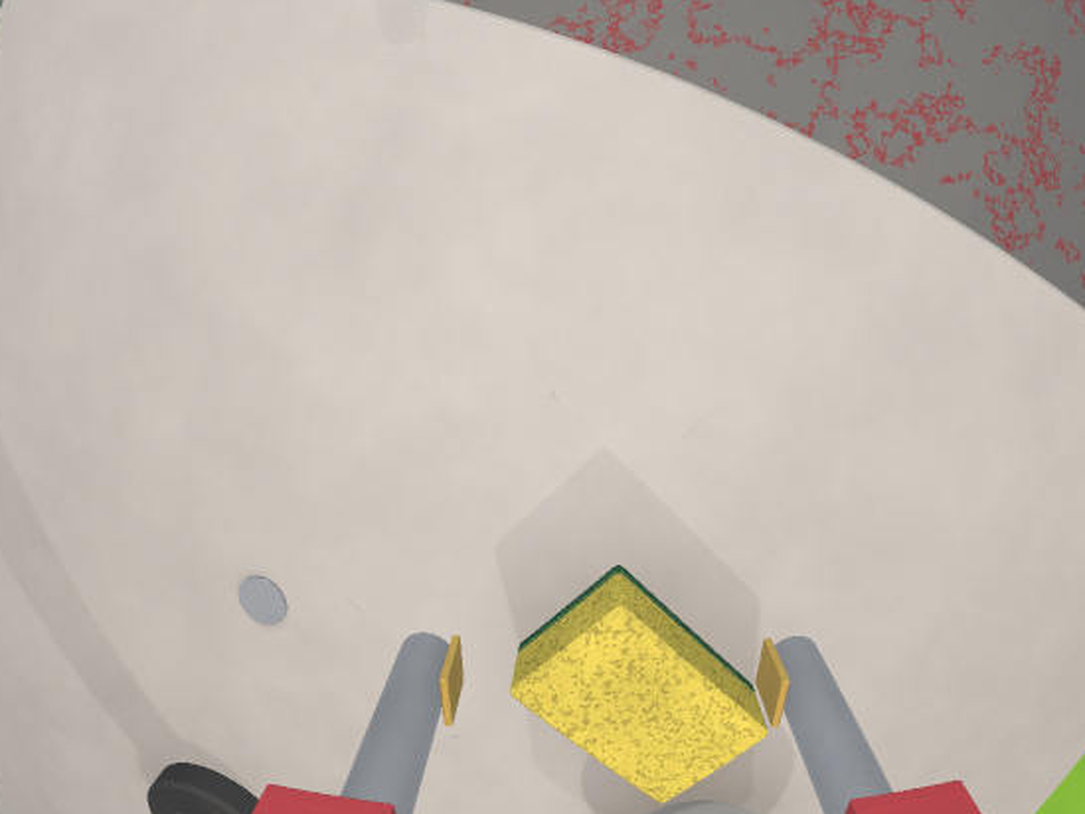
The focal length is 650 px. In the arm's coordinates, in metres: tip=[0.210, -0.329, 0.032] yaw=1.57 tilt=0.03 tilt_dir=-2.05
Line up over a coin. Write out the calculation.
Coin: at (261, 599)
Where the gripper would land: (607, 502)
Offset right in the picture ≈ -0.152 m
Offset up in the picture ≈ -0.055 m
Picture right, in the arm's axes = (cos(yaw), sin(yaw)) = (cos(1.57), sin(1.57)) = (0.001, 1.000)
Picture up, in the arm's axes = (-sin(yaw), cos(yaw)) = (-1.000, 0.001)
Move = offset right × picture right + offset up × picture up = -0.152 × (0.001, 1.000) + (-0.055) × (-1.000, 0.001) = (0.055, -0.152) m
Goal = tip + move = (0.210, -0.329) + (0.055, -0.152) = (0.265, -0.481) m
Length of the move = √(0.055² + (-0.152)²) = 0.162 m
Already lined up (within 0.02 m)? 0.162 ≥ 0.02, so no
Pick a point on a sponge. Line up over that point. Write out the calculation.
Sponge: at (637, 688)
Where the gripper would land: (607, 502)
Offset right in the picture ≈ 0.014 m
Offset up in the picture ≈ -0.061 m
Picture right, in the arm's axes = (cos(yaw), sin(yaw)) = (cos(1.57), sin(1.57)) = (0.001, 1.000)
Picture up, in the arm's axes = (-sin(yaw), cos(yaw)) = (-1.000, 0.001)
Move = offset right × picture right + offset up × picture up = 0.014 × (0.001, 1.000) + (-0.061) × (-1.000, 0.001) = (0.061, 0.014) m
Goal = tip + move = (0.210, -0.329) + (0.061, 0.014) = (0.271, -0.315) m
Length of the move = √(0.061² + 0.014²) = 0.063 m
Already lined up (within 0.02 m)? 0.063 ≥ 0.02, so no
